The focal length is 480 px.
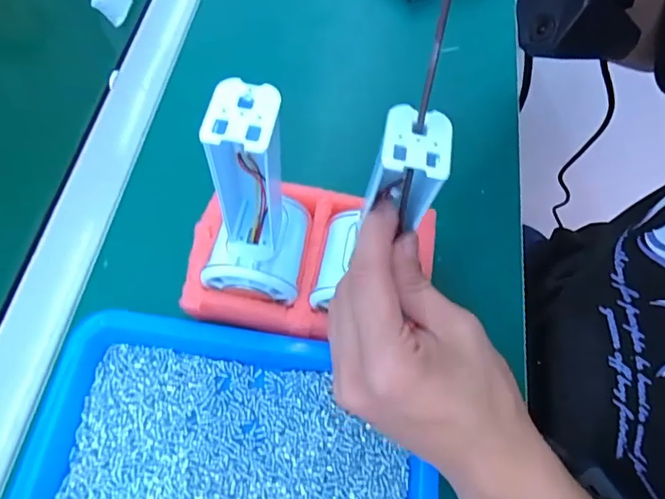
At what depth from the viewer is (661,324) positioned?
0.863 feet

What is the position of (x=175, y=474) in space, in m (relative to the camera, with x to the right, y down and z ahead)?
(-0.088, 0.126, 0.267)

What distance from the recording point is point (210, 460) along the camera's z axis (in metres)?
0.272

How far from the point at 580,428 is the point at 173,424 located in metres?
0.257

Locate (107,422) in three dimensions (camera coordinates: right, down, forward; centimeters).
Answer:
(-12.8, 9.8, 27.2)

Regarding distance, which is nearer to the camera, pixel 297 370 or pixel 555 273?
pixel 297 370

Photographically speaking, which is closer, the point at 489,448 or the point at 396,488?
the point at 489,448

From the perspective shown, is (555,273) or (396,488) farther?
(555,273)

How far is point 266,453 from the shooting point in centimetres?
27.4

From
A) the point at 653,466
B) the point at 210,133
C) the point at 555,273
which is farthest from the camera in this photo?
the point at 555,273

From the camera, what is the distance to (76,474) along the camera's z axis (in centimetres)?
26.1

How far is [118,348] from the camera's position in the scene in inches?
11.40

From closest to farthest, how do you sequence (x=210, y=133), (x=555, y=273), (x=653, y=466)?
(x=210, y=133) → (x=653, y=466) → (x=555, y=273)

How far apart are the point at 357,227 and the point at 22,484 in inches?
8.95

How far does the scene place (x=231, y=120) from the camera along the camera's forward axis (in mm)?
180

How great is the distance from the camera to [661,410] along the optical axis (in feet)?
0.849

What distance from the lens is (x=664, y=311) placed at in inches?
10.28

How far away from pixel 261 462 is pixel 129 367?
9.6cm

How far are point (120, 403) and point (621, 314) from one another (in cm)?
30.0

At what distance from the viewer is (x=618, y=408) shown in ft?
0.937

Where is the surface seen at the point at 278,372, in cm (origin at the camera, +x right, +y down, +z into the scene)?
(-3.3, 7.6, 29.5)

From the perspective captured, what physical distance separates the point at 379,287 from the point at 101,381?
0.192m

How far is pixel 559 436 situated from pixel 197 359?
0.251 m
